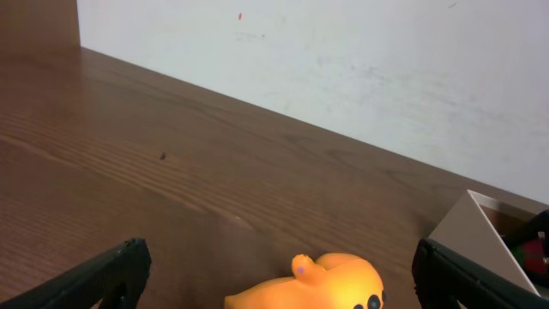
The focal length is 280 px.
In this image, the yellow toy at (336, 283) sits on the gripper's right.
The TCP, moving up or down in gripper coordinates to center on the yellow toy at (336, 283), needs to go 108 mm down.
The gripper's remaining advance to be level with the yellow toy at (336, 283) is 76 mm.
